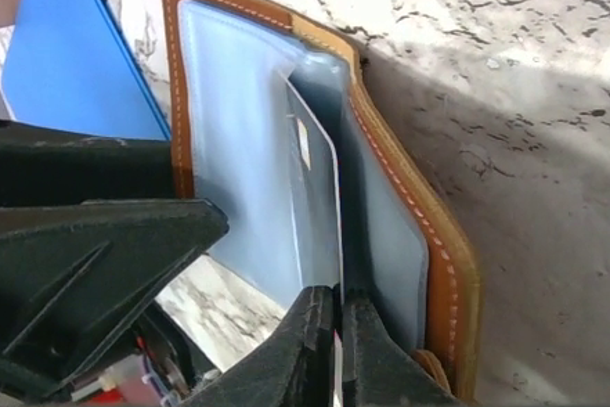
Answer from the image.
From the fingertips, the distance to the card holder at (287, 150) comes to five centimetres.
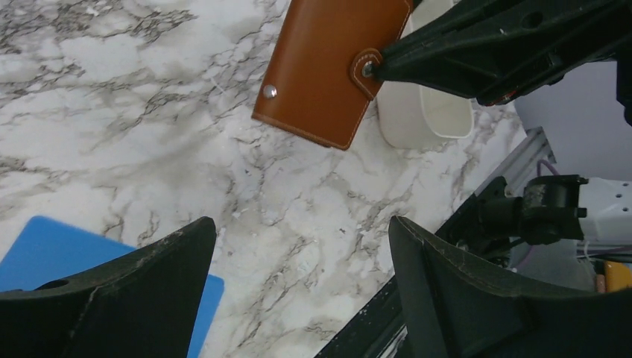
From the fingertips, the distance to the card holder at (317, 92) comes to eight centimetres.
